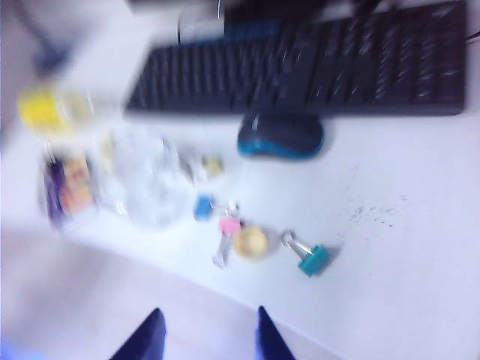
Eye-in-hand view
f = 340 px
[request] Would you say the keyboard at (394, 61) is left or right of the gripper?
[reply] right
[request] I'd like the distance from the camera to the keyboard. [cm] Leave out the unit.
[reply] 35.4
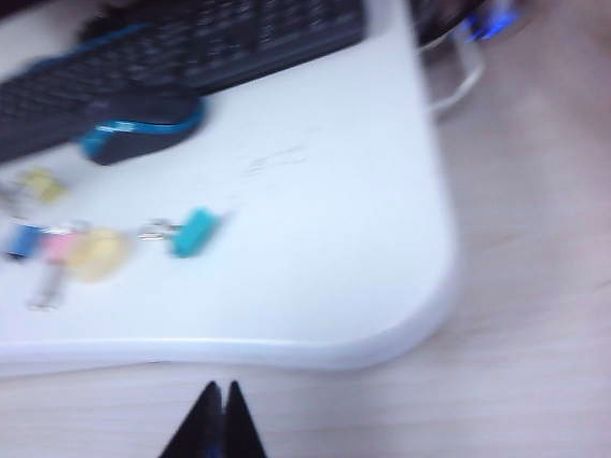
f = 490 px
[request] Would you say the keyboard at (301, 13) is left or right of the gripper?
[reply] right
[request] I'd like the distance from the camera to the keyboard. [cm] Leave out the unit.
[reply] 36.9
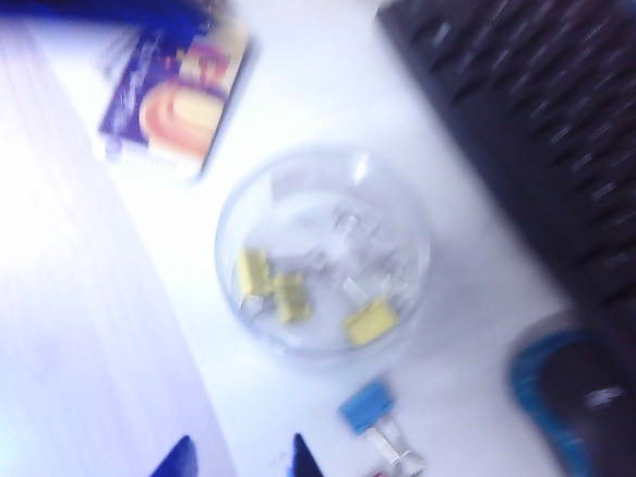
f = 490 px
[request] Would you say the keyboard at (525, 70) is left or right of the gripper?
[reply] right
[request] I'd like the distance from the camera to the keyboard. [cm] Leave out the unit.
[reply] 29.1
